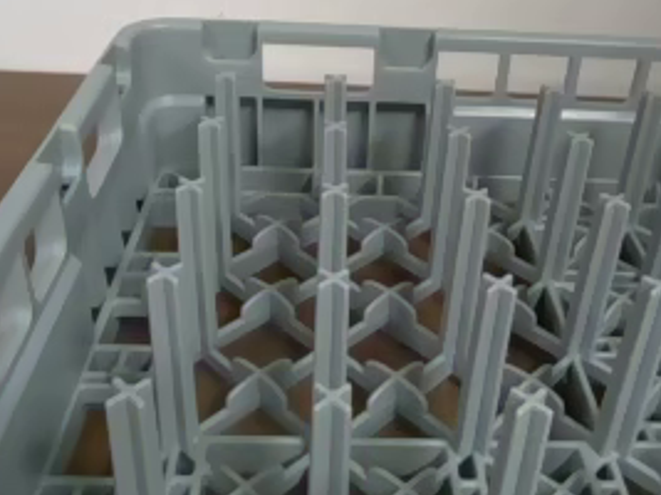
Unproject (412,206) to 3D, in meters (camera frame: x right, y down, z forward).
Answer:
(0.045, -0.023, 0.440)

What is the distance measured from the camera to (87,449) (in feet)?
0.999

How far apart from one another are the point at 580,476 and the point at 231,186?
235 millimetres

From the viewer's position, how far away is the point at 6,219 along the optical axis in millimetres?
265

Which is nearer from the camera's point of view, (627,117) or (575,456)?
(575,456)

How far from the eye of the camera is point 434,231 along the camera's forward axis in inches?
16.20

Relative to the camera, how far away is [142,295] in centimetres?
37.5

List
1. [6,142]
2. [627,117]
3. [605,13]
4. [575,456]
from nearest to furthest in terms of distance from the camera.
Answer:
[575,456] → [627,117] → [6,142] → [605,13]

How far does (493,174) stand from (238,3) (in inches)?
9.62

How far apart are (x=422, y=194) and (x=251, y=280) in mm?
113

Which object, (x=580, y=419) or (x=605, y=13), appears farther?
(x=605, y=13)

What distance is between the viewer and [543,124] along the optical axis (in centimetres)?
42.7

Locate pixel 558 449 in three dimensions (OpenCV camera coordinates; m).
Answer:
(0.084, 0.074, 0.297)

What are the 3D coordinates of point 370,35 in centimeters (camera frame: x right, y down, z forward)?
(2.2, -11.6, 43.3)

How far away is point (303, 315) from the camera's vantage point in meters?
0.364

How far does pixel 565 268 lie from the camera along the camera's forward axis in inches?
15.23

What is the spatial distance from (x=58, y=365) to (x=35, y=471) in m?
0.037

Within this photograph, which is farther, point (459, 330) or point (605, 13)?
point (605, 13)

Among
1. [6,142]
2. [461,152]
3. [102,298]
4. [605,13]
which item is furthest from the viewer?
[605,13]

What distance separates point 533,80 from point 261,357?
33.8 centimetres

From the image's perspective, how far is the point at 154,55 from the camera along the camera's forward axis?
0.423 meters

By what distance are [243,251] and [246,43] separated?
4.51 inches

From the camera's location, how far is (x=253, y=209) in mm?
436
